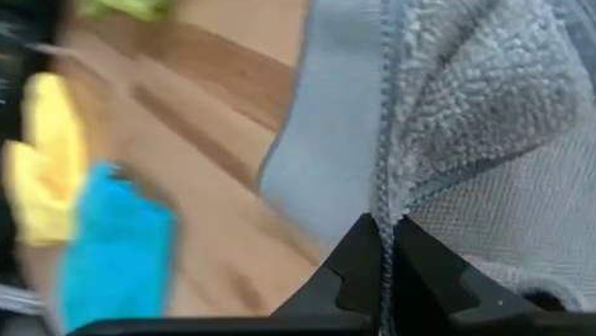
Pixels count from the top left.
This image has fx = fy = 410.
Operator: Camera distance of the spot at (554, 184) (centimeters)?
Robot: 13 cm
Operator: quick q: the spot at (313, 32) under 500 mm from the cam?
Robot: yes
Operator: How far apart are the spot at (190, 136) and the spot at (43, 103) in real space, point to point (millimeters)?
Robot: 274 mm
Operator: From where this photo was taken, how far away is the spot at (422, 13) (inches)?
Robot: 4 in
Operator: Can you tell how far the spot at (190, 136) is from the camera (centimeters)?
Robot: 34 cm
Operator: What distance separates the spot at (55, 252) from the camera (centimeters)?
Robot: 54 cm
